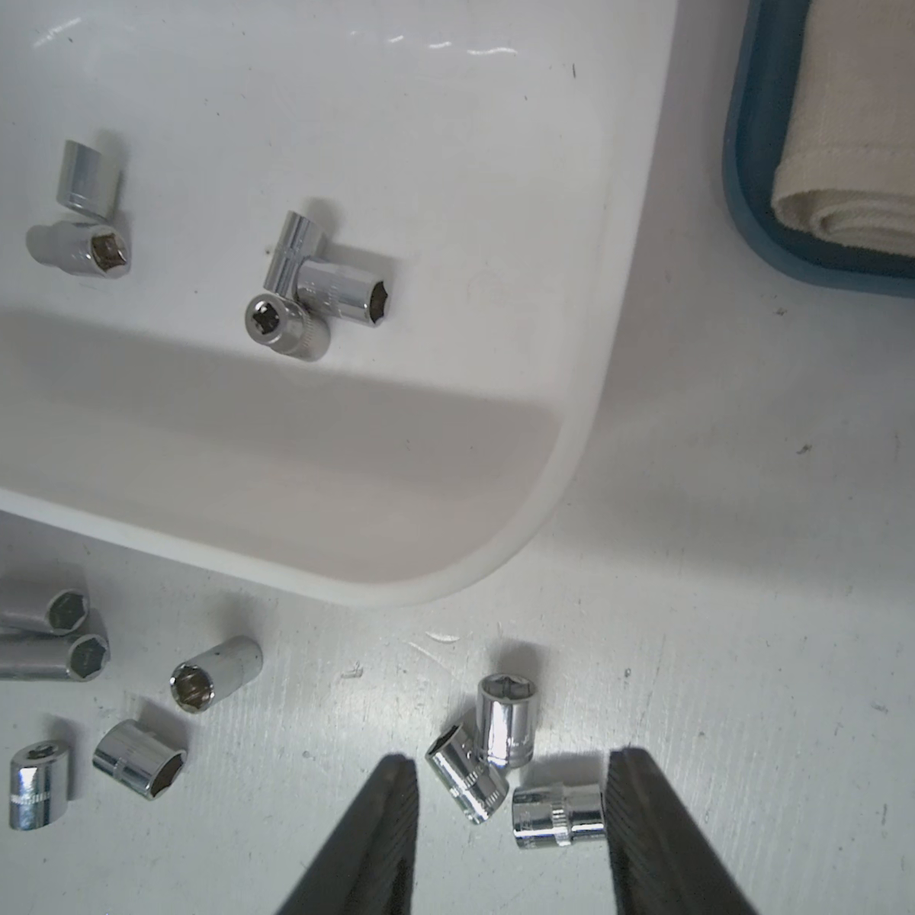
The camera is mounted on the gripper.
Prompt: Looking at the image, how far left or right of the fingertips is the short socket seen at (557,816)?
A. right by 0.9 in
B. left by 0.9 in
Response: A. right by 0.9 in

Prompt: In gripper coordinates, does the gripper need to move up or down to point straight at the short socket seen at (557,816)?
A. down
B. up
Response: A. down

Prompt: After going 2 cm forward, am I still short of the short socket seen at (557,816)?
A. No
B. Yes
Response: B. Yes

